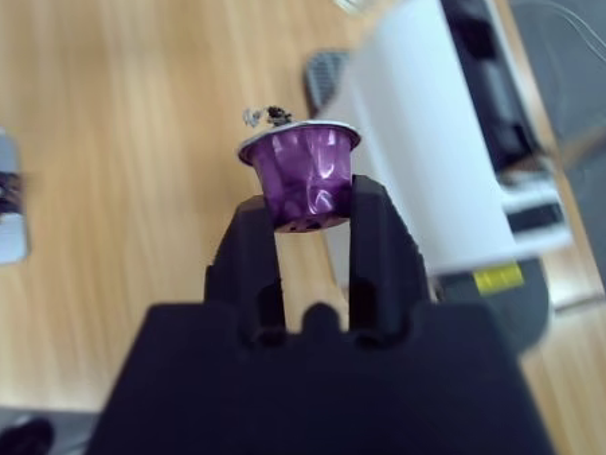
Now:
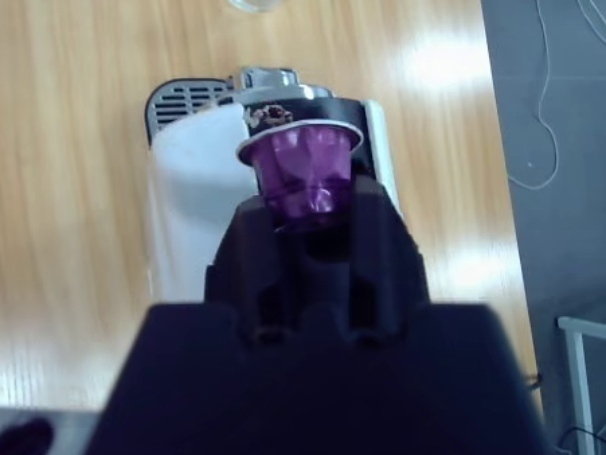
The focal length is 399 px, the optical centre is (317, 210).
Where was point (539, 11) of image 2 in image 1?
[546, 45]
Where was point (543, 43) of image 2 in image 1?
[555, 72]
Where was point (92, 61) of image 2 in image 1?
[263, 45]
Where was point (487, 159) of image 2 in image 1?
[534, 119]
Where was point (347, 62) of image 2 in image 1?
hidden
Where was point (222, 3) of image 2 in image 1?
[336, 10]
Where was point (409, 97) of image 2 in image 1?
hidden
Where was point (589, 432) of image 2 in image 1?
out of view
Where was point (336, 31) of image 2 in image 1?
hidden
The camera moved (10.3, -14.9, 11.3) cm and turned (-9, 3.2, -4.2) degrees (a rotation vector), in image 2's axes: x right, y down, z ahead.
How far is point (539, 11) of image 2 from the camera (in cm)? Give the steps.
In image 1: (546, 45)
Lens distortion: small
Corrected for the turn = (546, 45) rotated by (9, -3.2, 4.2) degrees = (548, -9)
Disparity in y = -9 - 11 = -20 px
Pixels from centre = -9 - 210 = -219 px
Depth = (focal length × move down - pixels from centre × move ahead) / disparity = (399 × (-14.9) - (-219) × 11.3) / (-20) = (-5945.1 - (-2474.7)) / (-20) = -3470.4 / (-20) = 173.5 cm
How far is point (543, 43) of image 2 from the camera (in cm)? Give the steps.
In image 1: (555, 72)
Lens distortion: small
Corrected for the turn = (555, 72) rotated by (9, -3.2, 4.2) degrees = (552, 21)
Disparity in y = 21 - 43 = -22 px
Pixels from centre = 21 - 210 = -189 px
Depth = (focal length × move down - pixels from centre × move ahead) / disparity = (399 × (-14.9) - (-189) × 11.3) / (-22) = (-5945.1 - (-2135.7)) / (-22) = -3809.4 / (-22) = 173.2 cm
